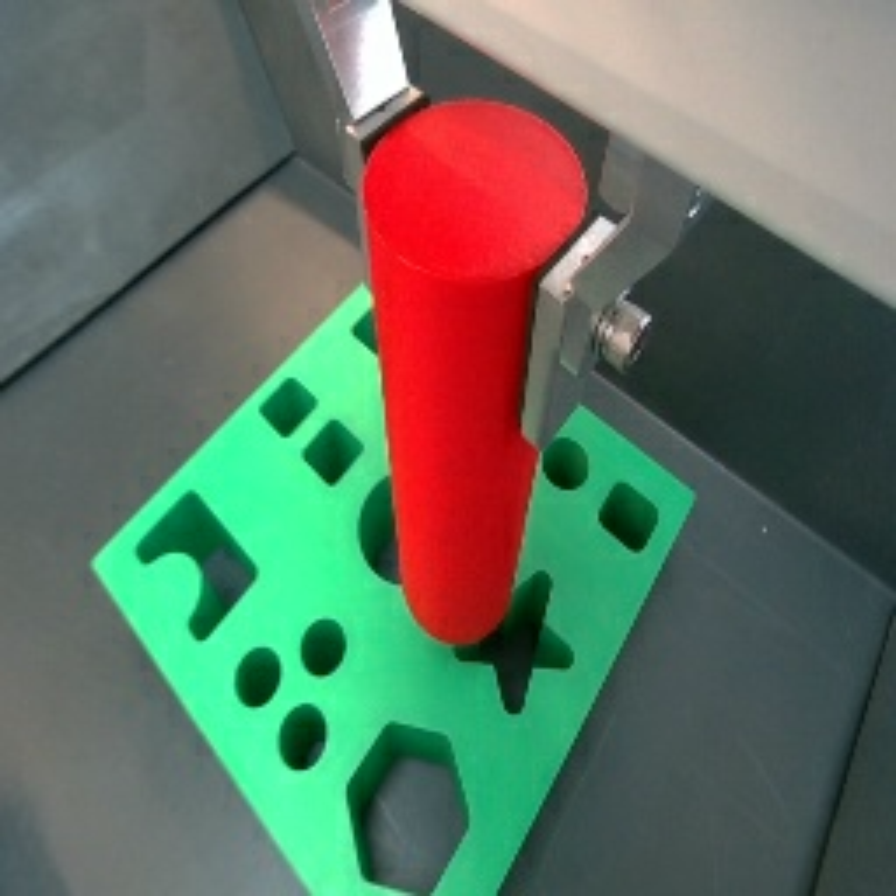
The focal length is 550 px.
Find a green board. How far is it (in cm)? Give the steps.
Pixel: (337, 642)
Edge pixels: (159, 490), (578, 724)
Size in the image = √((578 - 159)² + (724 - 490)²) = 480 px
Physical size ≈ 23.5 cm
Distance = focal length · physical size / size in the image = 550 · 23.5 / 480 = 26.9 cm
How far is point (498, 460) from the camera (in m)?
0.149
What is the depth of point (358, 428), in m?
0.316
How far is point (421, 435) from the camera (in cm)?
14.5
